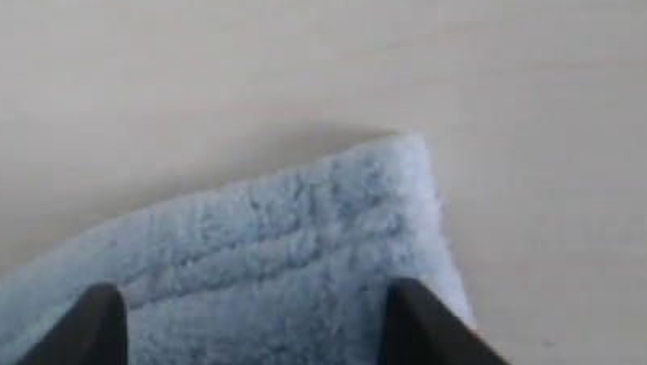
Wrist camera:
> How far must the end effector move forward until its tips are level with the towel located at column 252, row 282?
0.022 meters
